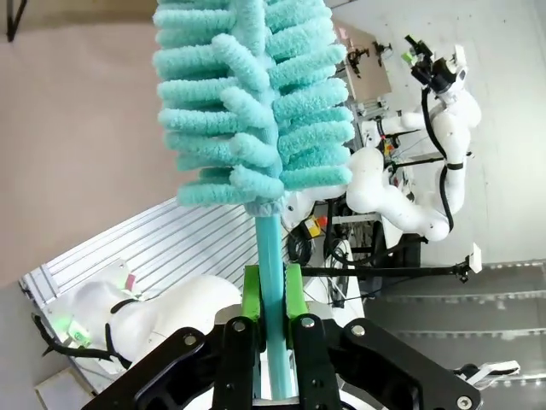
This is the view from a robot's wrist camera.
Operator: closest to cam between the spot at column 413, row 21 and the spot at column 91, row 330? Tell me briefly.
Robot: Pretty sure it's the spot at column 91, row 330.
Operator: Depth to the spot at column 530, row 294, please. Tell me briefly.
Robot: Looks like 2.61 m.
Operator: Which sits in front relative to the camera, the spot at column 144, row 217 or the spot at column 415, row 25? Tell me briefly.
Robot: The nearer one is the spot at column 144, row 217.
